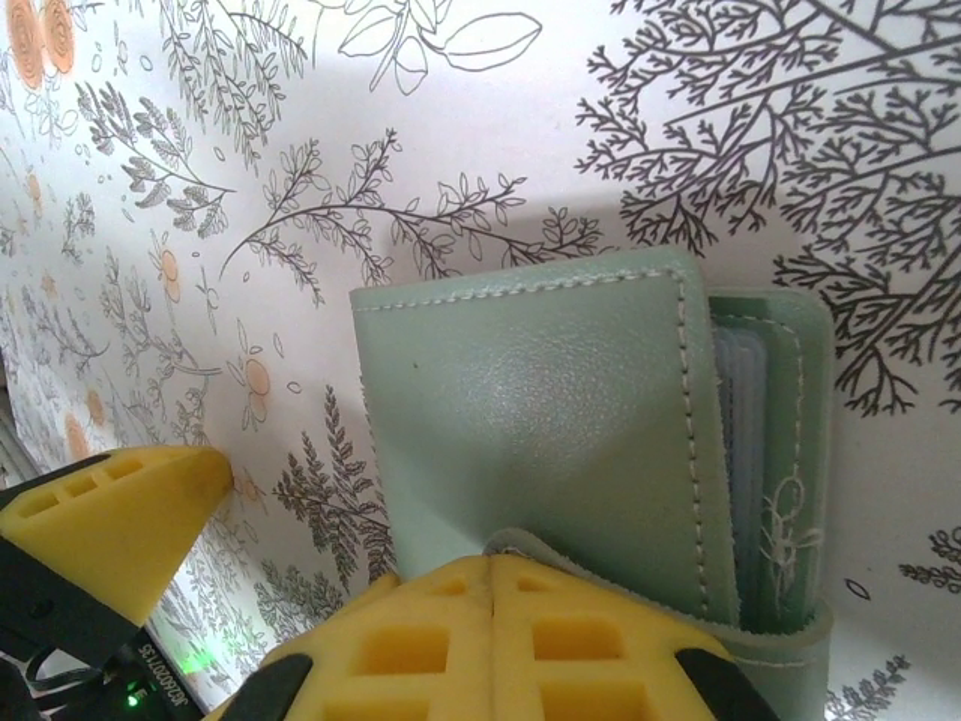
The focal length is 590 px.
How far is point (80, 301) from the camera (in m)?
0.265
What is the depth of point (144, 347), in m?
0.225
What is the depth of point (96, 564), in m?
0.176
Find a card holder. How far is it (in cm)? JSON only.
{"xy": [542, 397], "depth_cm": 8.1}
